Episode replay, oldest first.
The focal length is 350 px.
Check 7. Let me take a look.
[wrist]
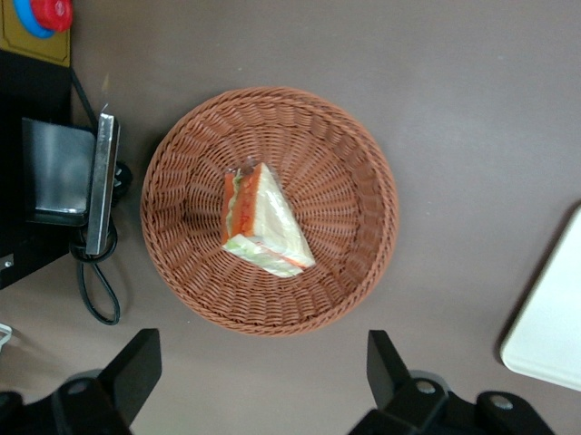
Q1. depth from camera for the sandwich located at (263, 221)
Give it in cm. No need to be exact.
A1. 34

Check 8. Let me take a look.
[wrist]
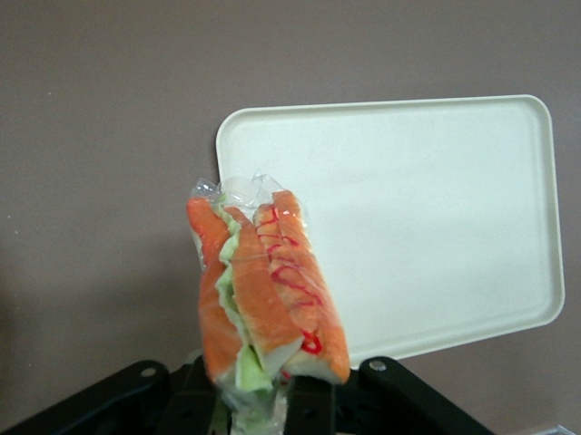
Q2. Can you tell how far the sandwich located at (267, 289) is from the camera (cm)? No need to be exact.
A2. 12

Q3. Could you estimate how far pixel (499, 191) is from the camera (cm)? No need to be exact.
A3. 40

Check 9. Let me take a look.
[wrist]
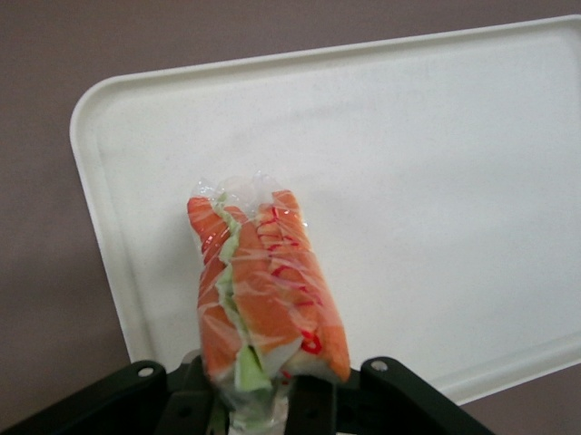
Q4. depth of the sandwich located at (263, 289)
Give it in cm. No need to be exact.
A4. 11

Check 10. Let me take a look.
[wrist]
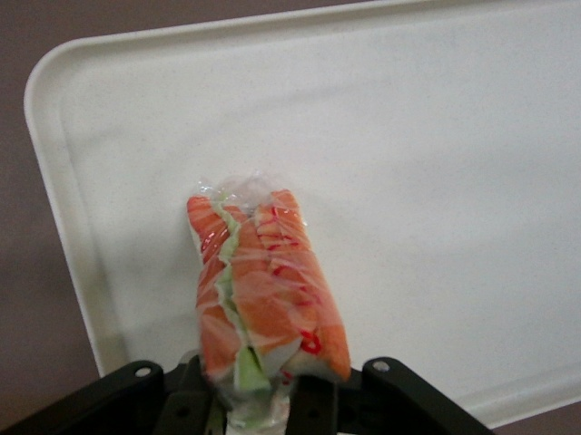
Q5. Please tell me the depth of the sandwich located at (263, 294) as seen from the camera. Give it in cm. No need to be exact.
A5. 11

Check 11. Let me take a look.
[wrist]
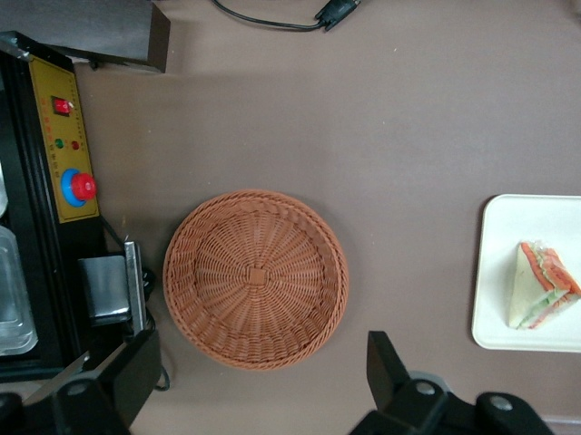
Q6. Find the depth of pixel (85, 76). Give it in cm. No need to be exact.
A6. 57

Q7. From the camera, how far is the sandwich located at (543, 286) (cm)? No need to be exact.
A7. 50

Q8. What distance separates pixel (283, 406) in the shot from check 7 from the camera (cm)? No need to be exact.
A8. 53

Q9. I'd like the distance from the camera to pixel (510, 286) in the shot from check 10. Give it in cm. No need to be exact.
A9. 23

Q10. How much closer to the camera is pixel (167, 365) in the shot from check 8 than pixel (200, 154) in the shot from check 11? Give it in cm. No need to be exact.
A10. 26

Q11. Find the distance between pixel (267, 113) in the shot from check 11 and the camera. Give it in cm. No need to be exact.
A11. 57

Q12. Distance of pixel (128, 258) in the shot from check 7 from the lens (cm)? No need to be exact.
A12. 47

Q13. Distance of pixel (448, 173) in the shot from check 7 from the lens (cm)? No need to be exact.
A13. 44

